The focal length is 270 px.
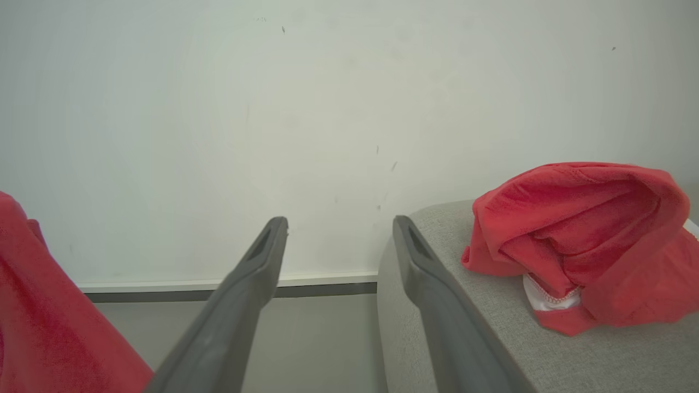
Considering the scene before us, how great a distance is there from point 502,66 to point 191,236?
702 mm

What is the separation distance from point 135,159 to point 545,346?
690 mm

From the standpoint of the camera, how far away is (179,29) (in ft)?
1.333

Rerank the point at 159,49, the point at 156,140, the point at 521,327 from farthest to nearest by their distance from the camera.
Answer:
the point at 156,140 > the point at 159,49 > the point at 521,327

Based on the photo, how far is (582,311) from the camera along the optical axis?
0.638ft

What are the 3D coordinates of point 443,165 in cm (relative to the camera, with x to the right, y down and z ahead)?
(18.3, -10.5, 51.6)

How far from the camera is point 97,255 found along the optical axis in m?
0.623

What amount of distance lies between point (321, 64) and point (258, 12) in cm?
12.1

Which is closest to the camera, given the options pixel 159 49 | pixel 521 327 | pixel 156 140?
pixel 521 327

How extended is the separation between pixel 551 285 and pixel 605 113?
0.477 m

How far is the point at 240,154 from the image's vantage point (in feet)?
1.663

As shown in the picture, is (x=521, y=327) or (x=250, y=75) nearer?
(x=521, y=327)

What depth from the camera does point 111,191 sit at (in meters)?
0.543

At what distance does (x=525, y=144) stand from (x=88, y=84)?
31.81 inches

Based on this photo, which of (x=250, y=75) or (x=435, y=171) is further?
(x=435, y=171)

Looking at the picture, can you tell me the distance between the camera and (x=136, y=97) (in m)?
0.456

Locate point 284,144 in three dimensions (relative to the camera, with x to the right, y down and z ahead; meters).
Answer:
(-0.122, -0.140, 0.497)

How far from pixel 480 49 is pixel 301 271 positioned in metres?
0.569

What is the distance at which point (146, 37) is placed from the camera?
0.411m

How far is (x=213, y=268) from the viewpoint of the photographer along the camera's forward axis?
64.1 cm

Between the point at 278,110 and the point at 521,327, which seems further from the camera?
the point at 278,110

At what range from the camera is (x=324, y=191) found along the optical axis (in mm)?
545

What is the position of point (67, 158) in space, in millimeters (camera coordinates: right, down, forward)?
(-572, -123, 506)
